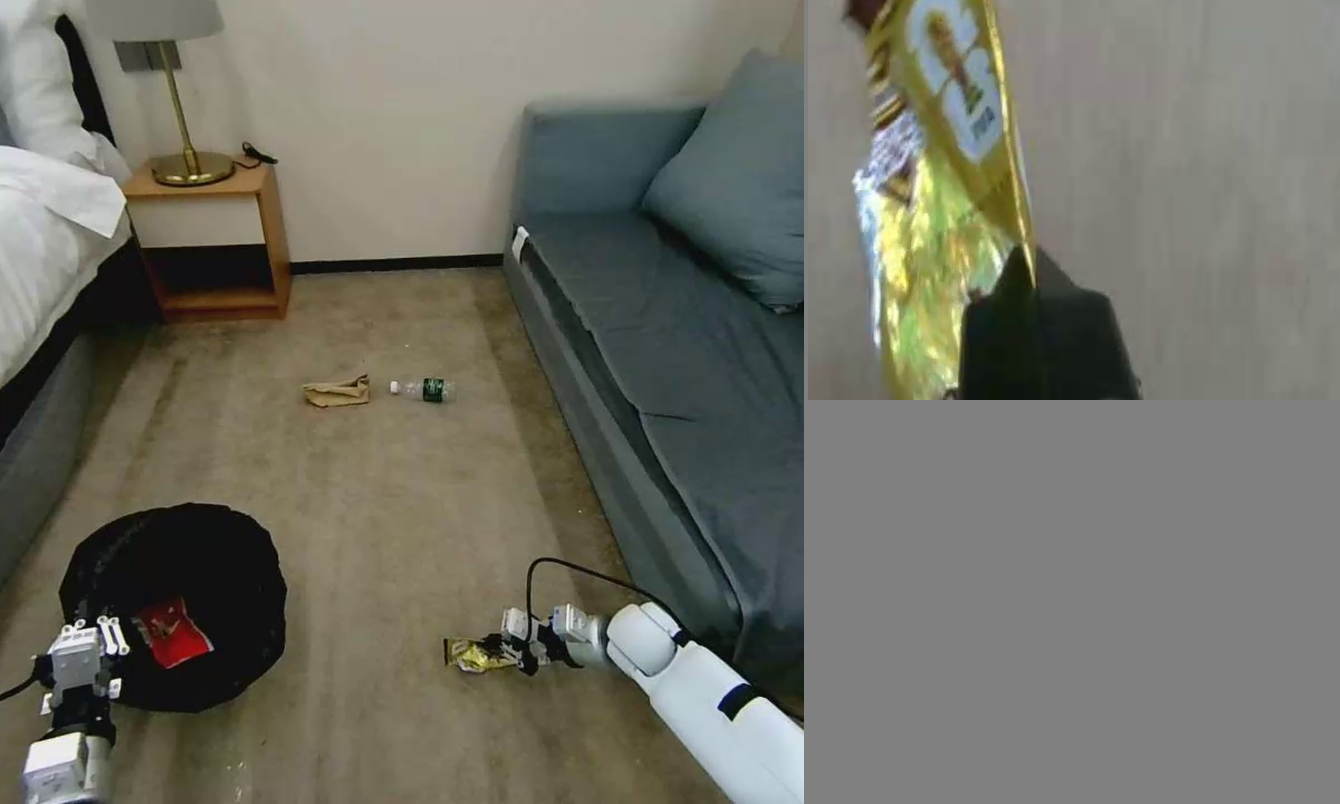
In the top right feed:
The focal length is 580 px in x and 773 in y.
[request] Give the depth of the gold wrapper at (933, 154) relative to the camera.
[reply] 15.2 cm
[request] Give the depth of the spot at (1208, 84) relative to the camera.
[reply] 22.9 cm
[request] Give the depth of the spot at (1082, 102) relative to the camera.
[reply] 21.4 cm
